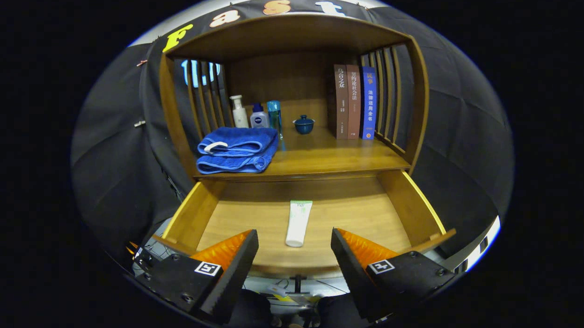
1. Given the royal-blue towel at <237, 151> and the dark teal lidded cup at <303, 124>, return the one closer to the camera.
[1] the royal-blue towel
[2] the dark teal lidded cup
1
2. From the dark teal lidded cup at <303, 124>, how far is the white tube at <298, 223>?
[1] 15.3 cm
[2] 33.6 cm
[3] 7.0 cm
2
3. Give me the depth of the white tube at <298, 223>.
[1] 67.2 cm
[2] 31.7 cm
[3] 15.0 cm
2
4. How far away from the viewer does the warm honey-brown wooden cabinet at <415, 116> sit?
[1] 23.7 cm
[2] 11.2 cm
1
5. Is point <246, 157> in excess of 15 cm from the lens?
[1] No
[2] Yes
2
